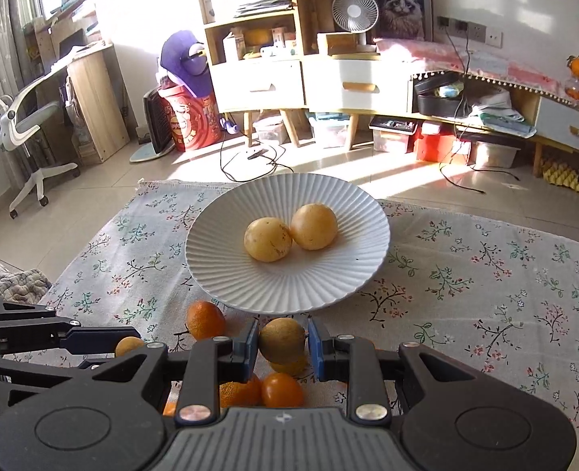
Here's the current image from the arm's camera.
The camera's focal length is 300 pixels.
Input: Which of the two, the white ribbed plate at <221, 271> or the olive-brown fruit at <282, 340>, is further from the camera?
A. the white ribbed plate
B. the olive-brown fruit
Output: A
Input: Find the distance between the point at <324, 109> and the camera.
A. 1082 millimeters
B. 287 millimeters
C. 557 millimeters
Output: A
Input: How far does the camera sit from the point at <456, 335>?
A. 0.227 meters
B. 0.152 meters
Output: A
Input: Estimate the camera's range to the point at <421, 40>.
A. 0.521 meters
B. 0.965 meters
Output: B
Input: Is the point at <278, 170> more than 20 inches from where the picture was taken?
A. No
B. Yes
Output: B
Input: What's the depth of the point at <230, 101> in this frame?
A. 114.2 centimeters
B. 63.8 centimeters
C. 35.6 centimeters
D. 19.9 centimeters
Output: A
